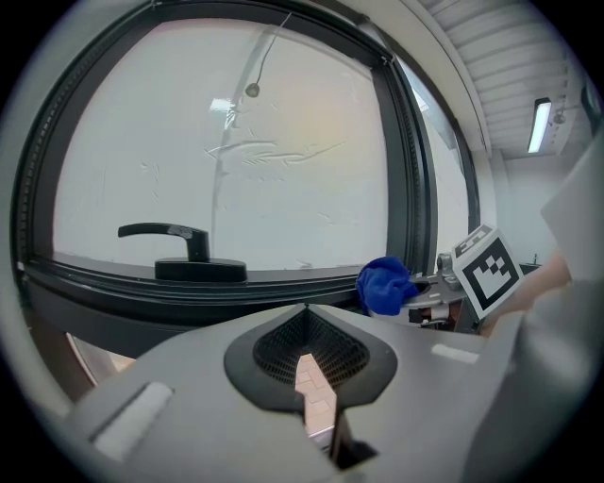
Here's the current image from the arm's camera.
depth reading for pixel (320, 352):
8.4 centimeters.
pixel (210, 254) depth:
18.9 centimeters.
more distant: pixel (414, 251) or pixel (253, 139):
Pixel (414, 251).
less depth (pixel (410, 320) vs pixel (293, 177)):
Pixel (410, 320).
